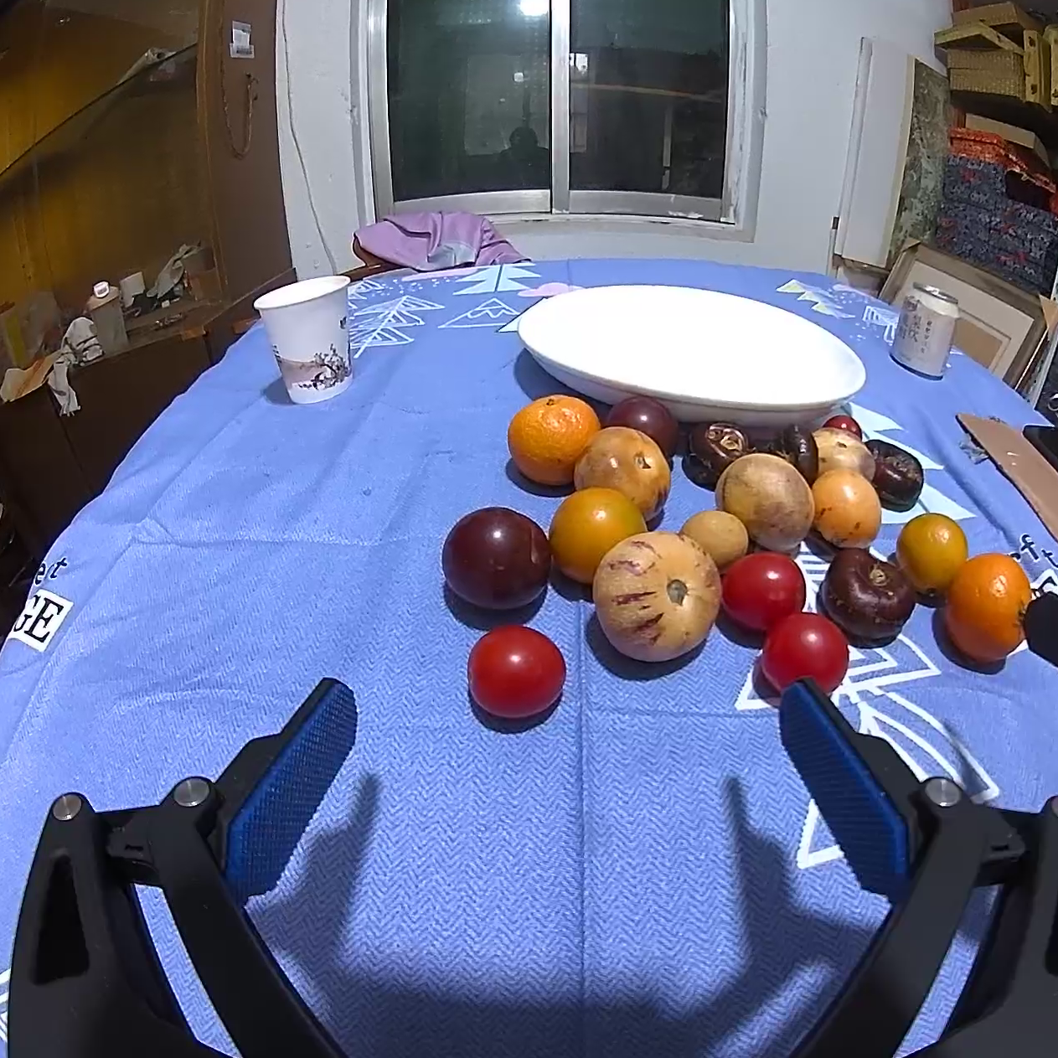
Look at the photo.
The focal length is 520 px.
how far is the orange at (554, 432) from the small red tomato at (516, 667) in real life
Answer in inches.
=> 4.9 in
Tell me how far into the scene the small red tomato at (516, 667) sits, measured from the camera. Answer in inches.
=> 5.9 in
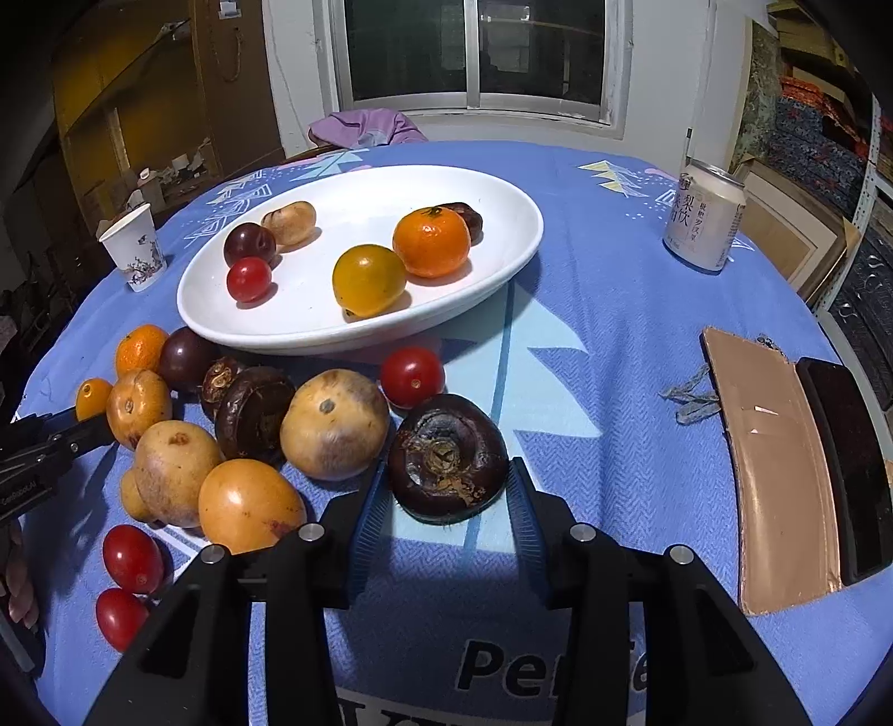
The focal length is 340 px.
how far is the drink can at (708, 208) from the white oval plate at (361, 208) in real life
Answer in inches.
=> 11.9 in
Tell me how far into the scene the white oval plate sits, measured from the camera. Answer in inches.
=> 11.2 in
